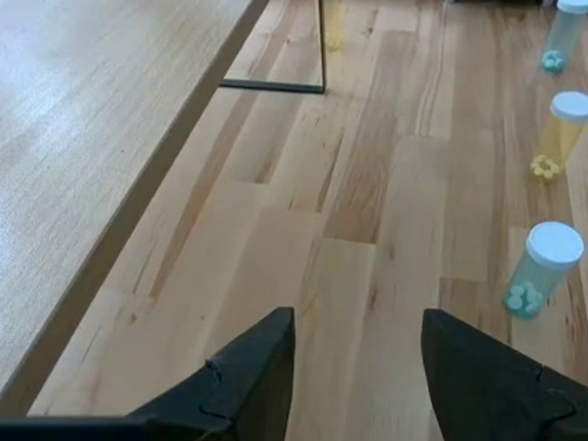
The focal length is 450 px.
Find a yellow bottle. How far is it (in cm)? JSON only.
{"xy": [573, 105], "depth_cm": 29.2}
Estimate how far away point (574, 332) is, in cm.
26.7
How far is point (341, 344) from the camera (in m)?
0.27
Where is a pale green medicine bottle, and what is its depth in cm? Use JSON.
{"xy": [554, 242], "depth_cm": 22.8}
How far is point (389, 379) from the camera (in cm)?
25.8
